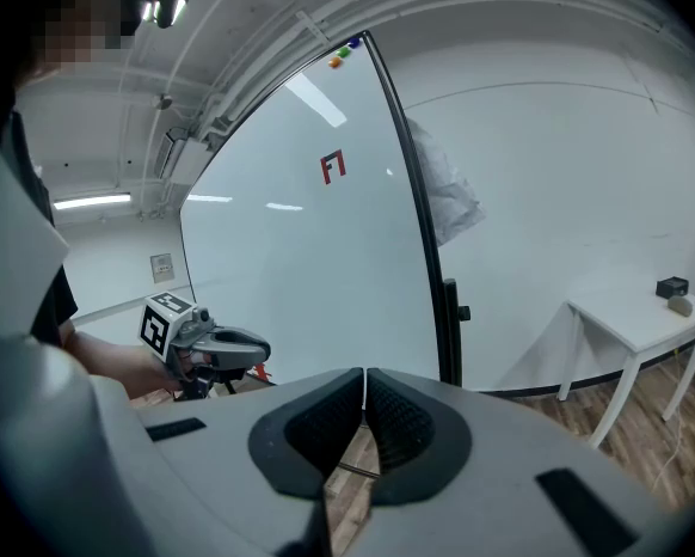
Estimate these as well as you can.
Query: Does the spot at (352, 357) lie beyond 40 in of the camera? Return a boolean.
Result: False
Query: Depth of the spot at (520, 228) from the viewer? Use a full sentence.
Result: The z-distance from the camera to the spot at (520, 228) is 50.7 cm.
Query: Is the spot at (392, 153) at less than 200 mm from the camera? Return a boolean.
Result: False
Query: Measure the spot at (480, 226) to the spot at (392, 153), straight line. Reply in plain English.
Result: Straight-line distance, the spot at (480, 226) to the spot at (392, 153): 54.1 cm.
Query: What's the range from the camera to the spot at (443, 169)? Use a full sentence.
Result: Seen from the camera, the spot at (443, 169) lies at a depth of 24.6 cm.
